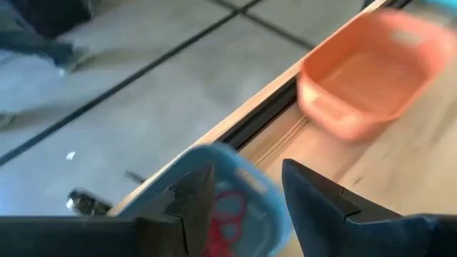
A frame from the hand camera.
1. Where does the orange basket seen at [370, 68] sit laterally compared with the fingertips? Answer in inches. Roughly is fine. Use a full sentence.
The TCP must translate sideways to align with the orange basket seen at [370, 68], by 7 in to the right.
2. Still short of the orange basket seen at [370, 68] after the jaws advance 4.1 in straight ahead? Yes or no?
yes
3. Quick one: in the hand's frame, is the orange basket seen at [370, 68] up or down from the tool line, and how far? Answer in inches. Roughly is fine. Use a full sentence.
In the gripper frame, the vertical correction needed to align with the orange basket seen at [370, 68] is 1 in up.
